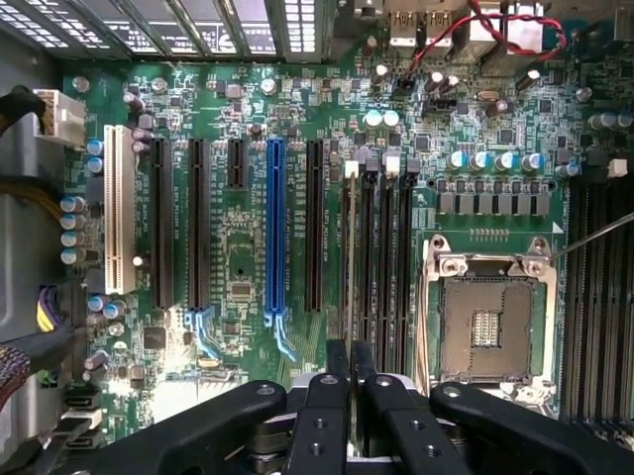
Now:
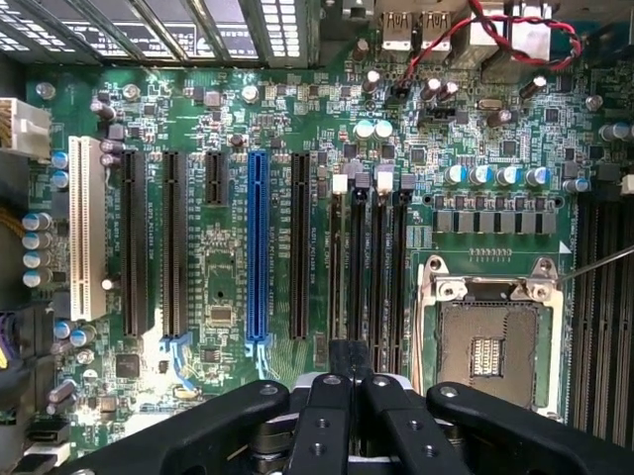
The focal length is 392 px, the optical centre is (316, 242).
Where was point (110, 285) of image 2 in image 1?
[140, 262]
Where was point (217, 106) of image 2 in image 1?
[238, 98]
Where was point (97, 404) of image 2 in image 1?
[127, 373]
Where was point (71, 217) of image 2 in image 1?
[106, 199]
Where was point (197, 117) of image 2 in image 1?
[219, 108]
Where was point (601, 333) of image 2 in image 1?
[591, 307]
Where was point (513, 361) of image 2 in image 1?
[510, 333]
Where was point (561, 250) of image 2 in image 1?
[554, 230]
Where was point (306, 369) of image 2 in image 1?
[319, 341]
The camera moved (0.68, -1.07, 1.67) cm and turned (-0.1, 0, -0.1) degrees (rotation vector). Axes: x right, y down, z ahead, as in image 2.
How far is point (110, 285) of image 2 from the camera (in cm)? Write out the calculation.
In image 1: (140, 262)
Lens distortion: small
With the camera's turn undone = (140, 262) rotated by (0.1, 0, 0.1) degrees = (140, 261)
Parallax in x = 140 - 110 = 30 px
Pixels from centre = 140 - 316 = -176 px
Depth = (focal length * move right - pixels from centre * move ahead) / parallax = (392 * 0.68 - (-176) * 1.67) / 30 = (266.56 - (-293.92)) / 30 = 560.48 / 30 = 18.7 cm
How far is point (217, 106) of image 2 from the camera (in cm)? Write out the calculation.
In image 1: (238, 98)
Lens distortion: small
With the camera's turn undone = (238, 98) rotated by (0.1, 0, 0.1) degrees = (238, 97)
Parallax in x = 238 - 217 = 21 px
Pixels from centre = 238 - 316 = -78 px
Depth = (focal length * move right - pixels from centre * move ahead) / parallax = (392 * 0.68 - (-78) * 1.67) / 21 = (266.56 - (-130.26)) / 21 = 396.82 / 21 = 18.9 cm
